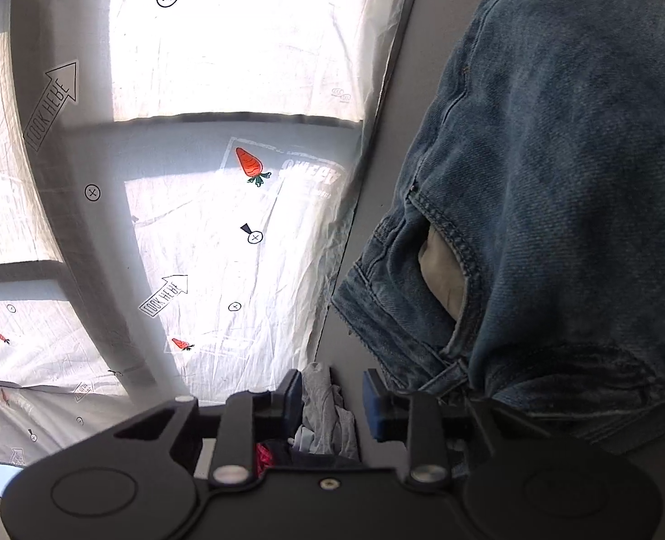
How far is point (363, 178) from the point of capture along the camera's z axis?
49.2cm

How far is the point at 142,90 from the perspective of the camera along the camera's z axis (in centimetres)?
31.1

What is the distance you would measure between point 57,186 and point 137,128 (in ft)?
0.54

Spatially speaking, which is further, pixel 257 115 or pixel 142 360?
pixel 142 360

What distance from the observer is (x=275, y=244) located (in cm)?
55.1

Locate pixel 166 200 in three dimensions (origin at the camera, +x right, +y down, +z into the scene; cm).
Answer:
(-23.5, -10.2, 43.5)

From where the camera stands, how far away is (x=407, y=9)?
30.8cm

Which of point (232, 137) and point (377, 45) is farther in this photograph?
point (232, 137)

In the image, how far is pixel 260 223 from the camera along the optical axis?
51.2 cm

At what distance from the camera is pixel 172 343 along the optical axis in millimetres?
674

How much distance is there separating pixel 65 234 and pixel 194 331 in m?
0.34

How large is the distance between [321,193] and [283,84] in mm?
182

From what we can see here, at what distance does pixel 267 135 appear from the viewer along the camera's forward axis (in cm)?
40.3

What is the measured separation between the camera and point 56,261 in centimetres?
45.2

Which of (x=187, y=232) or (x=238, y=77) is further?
(x=187, y=232)

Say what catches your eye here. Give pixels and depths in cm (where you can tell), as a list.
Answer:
- jeans [553,204]
- printed plastic sheet [217,232]: 50.2 cm

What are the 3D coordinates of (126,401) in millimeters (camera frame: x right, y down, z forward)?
(-608, 375, 805)

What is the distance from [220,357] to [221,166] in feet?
1.60
